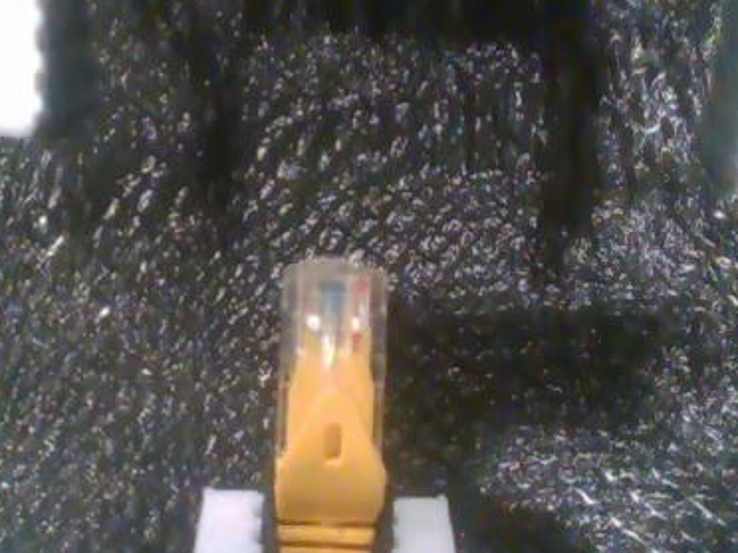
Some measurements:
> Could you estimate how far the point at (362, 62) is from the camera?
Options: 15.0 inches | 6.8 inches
15.0 inches
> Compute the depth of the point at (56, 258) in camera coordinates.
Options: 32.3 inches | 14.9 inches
14.9 inches
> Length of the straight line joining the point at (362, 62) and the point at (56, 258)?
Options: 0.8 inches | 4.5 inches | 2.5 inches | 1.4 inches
4.5 inches
